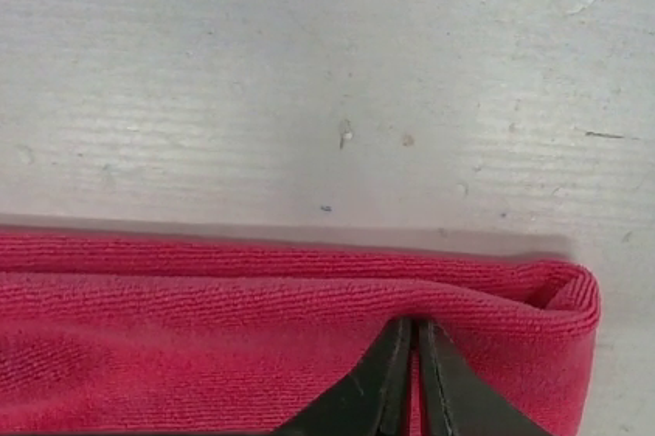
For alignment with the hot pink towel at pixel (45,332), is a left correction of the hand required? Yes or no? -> yes
